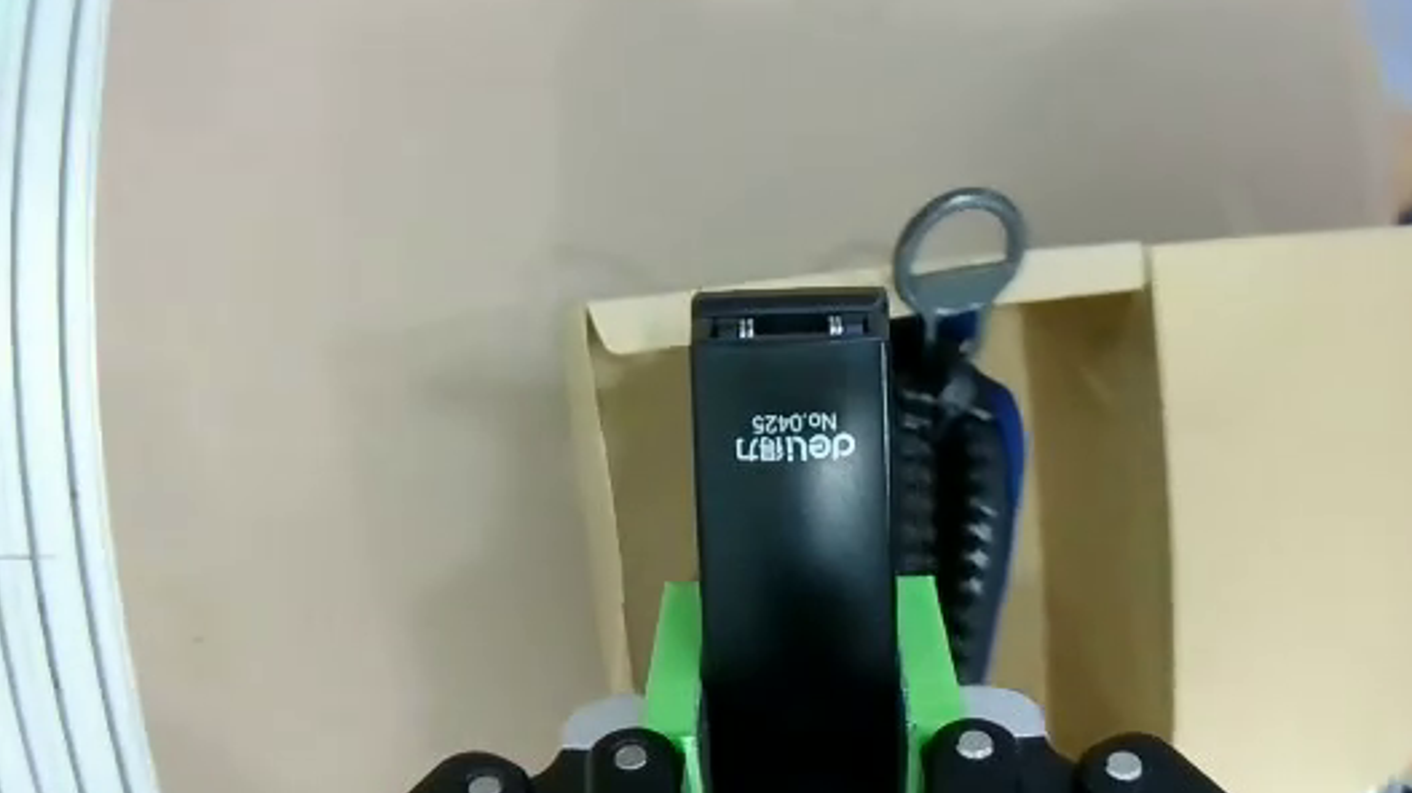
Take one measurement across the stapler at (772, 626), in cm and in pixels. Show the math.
True size ≈ 2.6 cm
Endpoints: (701, 628), (896, 624)
Size in the image = √((896 - 701)² + (628 - 624)²) = 195 px
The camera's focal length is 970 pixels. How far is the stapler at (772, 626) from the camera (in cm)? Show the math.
Distance from the camera = focal length · true size / size in the image = 970 · 2.6 / 195 = 12.9 cm
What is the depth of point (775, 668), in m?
0.12
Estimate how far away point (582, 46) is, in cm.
33.5
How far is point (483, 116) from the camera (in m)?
0.33
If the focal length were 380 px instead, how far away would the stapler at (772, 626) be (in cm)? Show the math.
Distance from the camera = focal length · true size / size in the image = 380 · 2.6 / 195 = 5.1 cm
